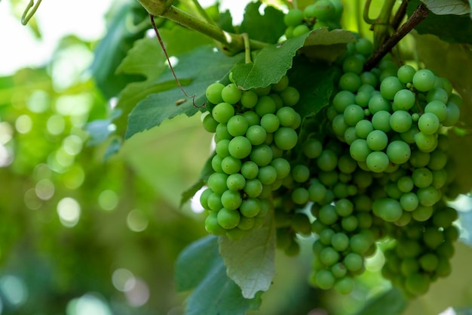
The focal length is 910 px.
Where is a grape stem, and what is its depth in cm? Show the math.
Location: (397, 36)
Edge pixels: (364, 70), (426, 7)
Size in the image = √((426 − 364)² + (70 − 7)²) = 88 px
Physical size ≈ 5.9 cm
Depth = focal length × physical size / size in the image = 910 × 5.9 / 88 = 61.0 cm
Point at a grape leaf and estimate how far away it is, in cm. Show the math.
Location: (285, 55)
Edge pixels: (234, 79), (350, 32)
Size in the image = √((350 − 234)² + (79 − 32)²) = 125 px
Physical size ≈ 8.3 cm
Depth = focal length × physical size / size in the image = 910 × 8.3 / 125 = 60.4 cm
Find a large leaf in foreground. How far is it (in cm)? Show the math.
Location: (170, 93)
Edge pixels: (125, 135), (238, 55)
Size in the image = √((238 − 125)² + (135 − 55)²) = 138 px
Physical size ≈ 10.1 cm
Depth = focal length × physical size / size in the image = 910 × 10.1 / 138 = 66.6 cm
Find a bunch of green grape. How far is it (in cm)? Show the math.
Location: (246, 152)
Edge pixels: (230, 237), (262, 89)
Size in the image = √((262 − 230)² + (237 − 89)²) = 151 px
Physical size ≈ 9.8 cm
Depth = focal length × physical size / size in the image = 910 × 9.8 / 151 = 59.1 cm
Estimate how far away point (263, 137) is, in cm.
58.4
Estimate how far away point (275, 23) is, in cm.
67.8
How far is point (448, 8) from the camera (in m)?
0.58
